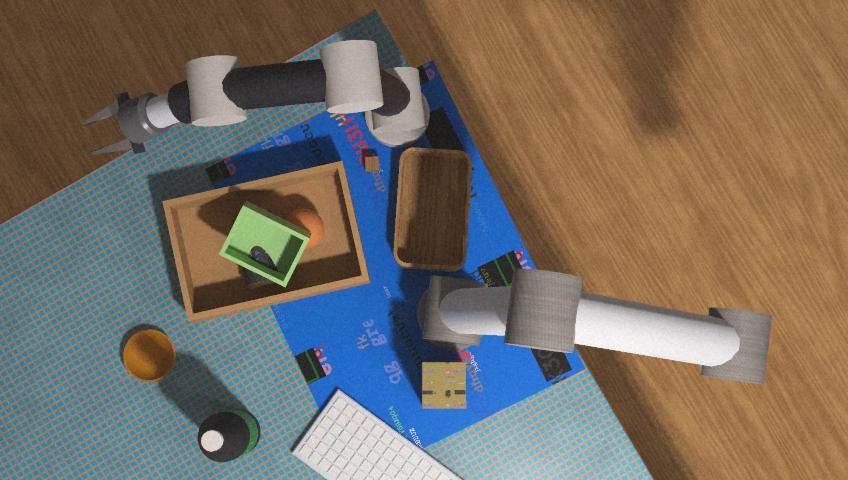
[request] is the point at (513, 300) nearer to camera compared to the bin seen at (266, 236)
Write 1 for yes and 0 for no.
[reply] 1
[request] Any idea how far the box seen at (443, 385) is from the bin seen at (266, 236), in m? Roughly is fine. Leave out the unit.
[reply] 0.4
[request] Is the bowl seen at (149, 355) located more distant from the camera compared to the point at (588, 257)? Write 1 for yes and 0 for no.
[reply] 0
